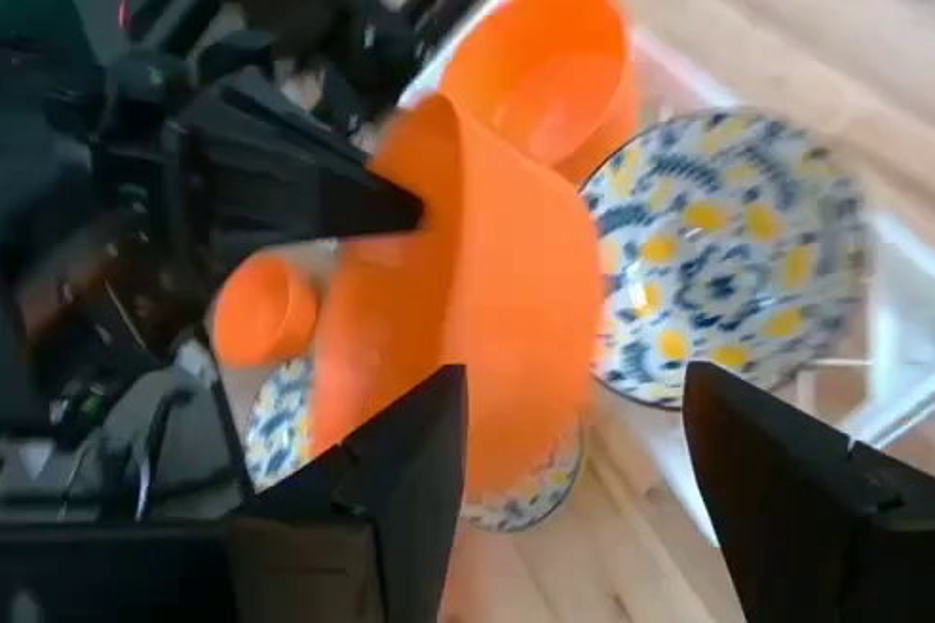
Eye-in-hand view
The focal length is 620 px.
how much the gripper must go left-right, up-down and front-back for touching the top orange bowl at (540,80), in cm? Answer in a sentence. It's 0.4 cm left, 4.0 cm up and 29.3 cm forward.
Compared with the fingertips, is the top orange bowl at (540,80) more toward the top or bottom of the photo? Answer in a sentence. The top orange bowl at (540,80) is nearer the top of the photo than the fingertips.
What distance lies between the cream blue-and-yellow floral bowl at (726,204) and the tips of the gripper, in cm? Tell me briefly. Approximately 18.8 cm.
